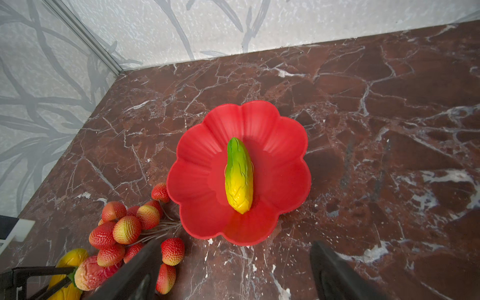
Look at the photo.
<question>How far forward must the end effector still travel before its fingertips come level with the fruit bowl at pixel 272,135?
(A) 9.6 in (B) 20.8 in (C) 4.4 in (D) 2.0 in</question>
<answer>(A)</answer>
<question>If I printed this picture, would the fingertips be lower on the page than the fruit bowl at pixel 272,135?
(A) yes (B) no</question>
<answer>(A)</answer>
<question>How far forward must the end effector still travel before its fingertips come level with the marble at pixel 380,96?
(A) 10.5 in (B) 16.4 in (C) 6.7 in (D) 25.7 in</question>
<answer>(A)</answer>
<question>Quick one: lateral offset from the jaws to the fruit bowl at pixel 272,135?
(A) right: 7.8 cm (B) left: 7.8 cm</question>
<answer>(A)</answer>
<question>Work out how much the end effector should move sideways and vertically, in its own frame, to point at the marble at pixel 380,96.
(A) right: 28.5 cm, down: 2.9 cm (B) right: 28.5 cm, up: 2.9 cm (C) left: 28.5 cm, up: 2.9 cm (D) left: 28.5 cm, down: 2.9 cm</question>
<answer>(B)</answer>
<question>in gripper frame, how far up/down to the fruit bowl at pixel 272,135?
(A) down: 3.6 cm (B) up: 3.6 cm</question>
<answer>(A)</answer>
